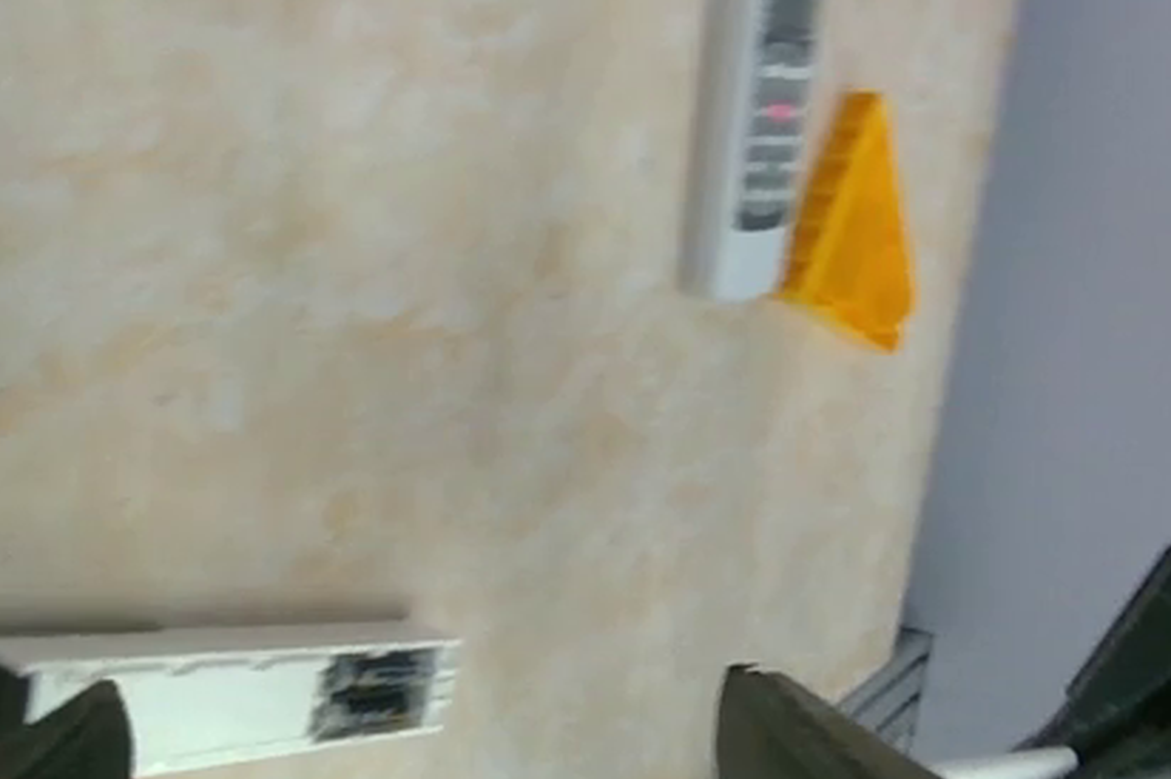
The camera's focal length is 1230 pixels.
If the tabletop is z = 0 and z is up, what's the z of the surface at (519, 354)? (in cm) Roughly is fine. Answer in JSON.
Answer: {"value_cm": 0}
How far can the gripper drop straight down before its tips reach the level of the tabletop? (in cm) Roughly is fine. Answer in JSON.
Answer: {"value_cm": 14}
